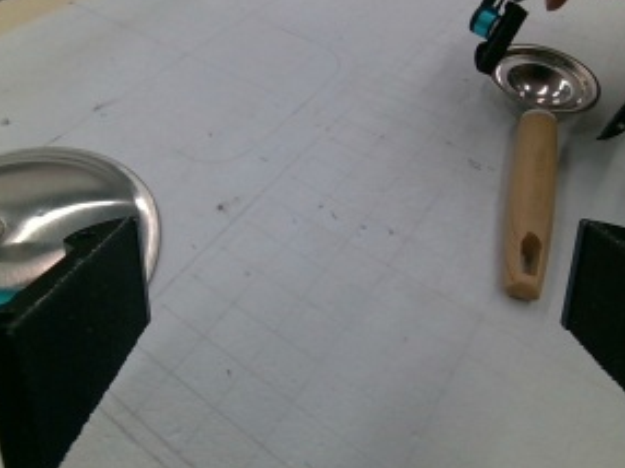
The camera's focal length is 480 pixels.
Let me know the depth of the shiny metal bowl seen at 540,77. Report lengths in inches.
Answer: approx. 12.5 inches
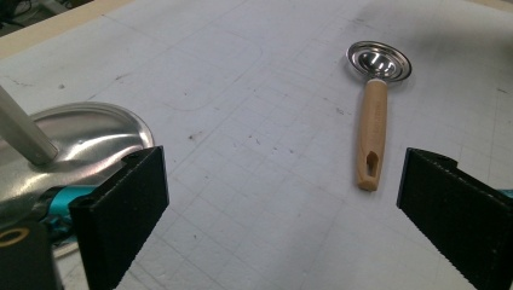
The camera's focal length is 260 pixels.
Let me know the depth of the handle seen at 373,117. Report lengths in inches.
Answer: approx. 9.3 inches
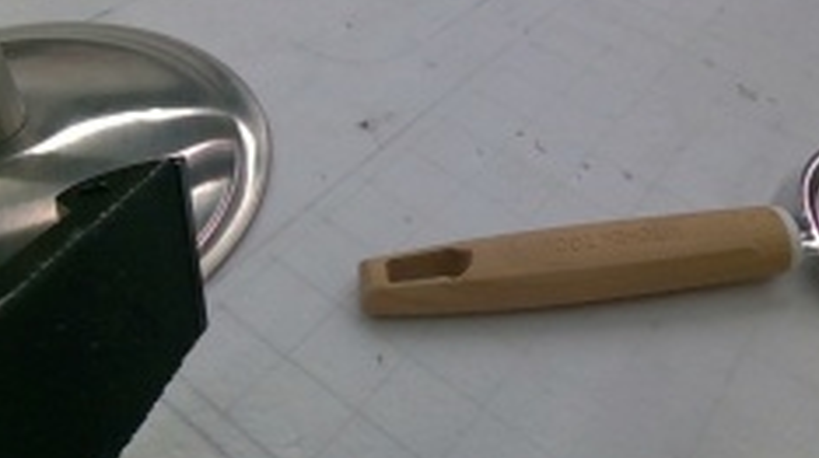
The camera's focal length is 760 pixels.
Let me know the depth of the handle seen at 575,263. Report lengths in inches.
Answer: approx. 8.1 inches
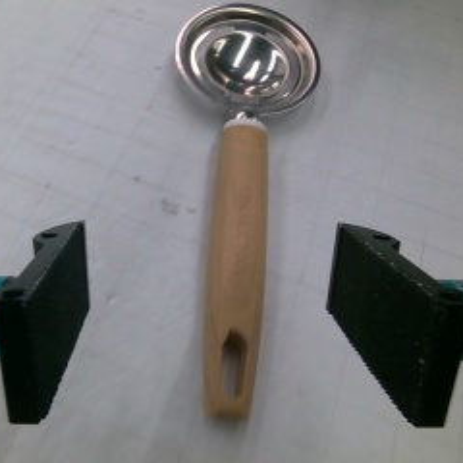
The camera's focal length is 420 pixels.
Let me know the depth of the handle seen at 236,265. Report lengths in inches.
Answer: approx. 6.4 inches
